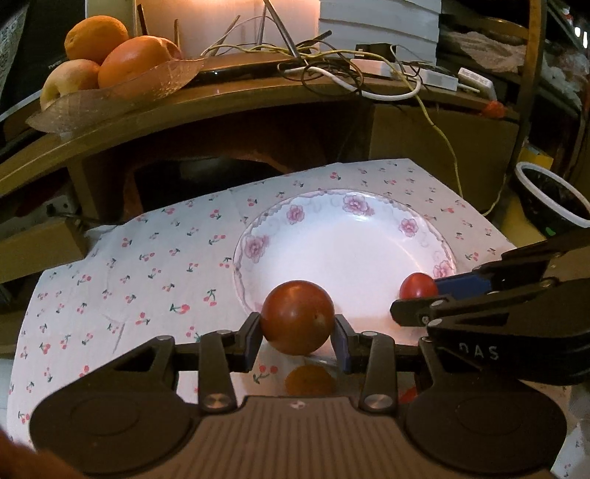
- For this image, determine the depth of the orange fruit. (in millimetres) Roughly is fine.
- 155 mm
- Is the white flowered plate nearer to the camera than the large dark red tomato, or the other way round?
- the large dark red tomato
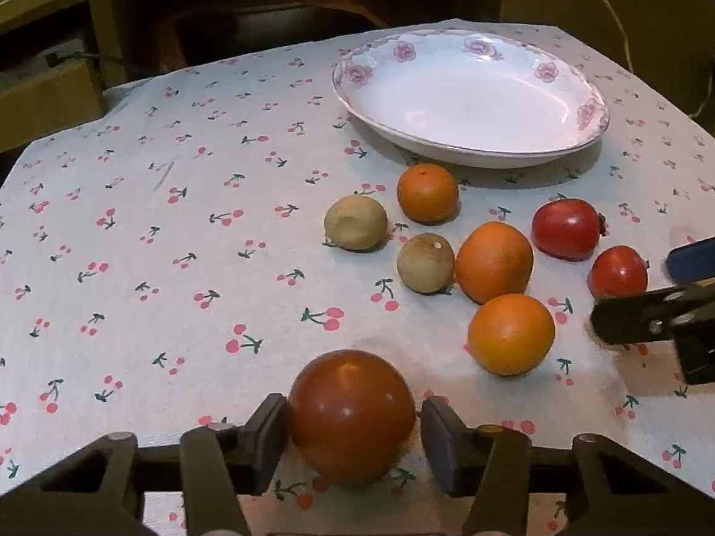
- For this image, determine the depth of the dark red tomato. (in millimetres) Roughly is fine.
- 125 mm
- Is the white cherry-print tablecloth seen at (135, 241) nearer to the camera than the empty floral plate, or the other way round?
- the white cherry-print tablecloth
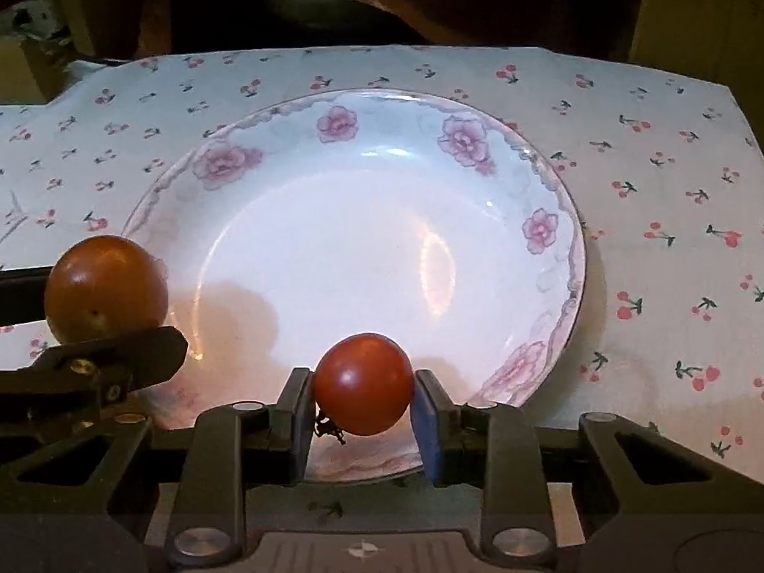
- For this image, determine the depth of the cherry-print cloth. (in millimetres) Roughly is fine.
- 244 mm
